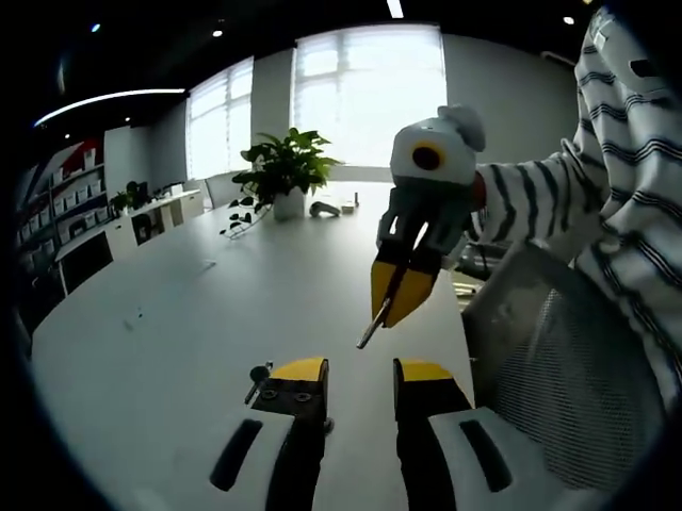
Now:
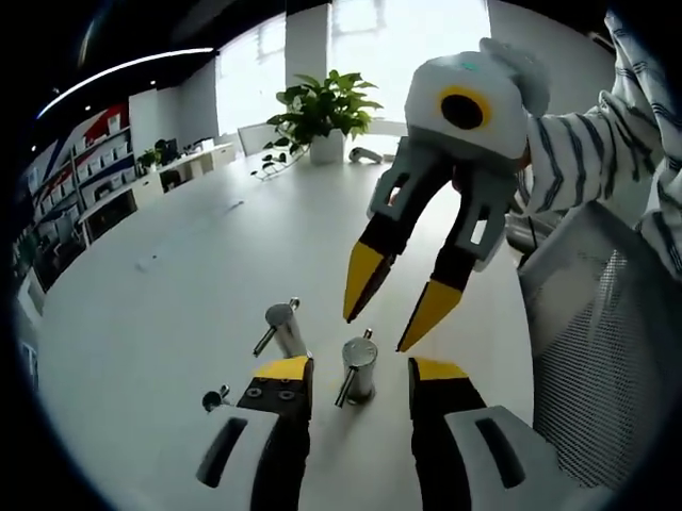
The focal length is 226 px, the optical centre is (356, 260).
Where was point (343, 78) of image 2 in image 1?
[302, 136]
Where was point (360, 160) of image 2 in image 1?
[320, 214]
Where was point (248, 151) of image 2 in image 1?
[215, 200]
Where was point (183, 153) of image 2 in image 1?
[154, 198]
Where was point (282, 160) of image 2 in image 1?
[248, 219]
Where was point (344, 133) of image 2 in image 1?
[304, 190]
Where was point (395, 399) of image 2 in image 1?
[353, 429]
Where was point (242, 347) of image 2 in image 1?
[231, 399]
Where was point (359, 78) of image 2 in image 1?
[316, 135]
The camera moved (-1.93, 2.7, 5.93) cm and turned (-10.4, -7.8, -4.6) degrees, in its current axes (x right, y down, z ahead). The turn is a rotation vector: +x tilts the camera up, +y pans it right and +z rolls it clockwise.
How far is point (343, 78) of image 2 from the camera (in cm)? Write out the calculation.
Match in image 1: (302, 136)
Lens distortion: too large to triangulate
Depth ≈ 57.4 cm
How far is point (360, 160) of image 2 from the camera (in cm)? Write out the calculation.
Match in image 1: (320, 214)
Lens distortion: too large to triangulate
Depth ≈ 80.3 cm
